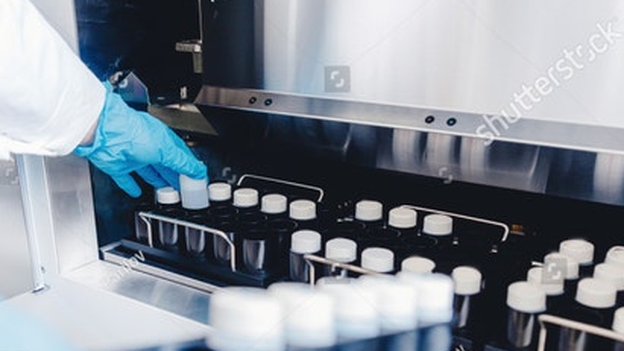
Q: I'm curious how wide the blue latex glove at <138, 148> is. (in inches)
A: ~3.8 inches
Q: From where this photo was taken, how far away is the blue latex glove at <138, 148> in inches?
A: ~38.0 inches
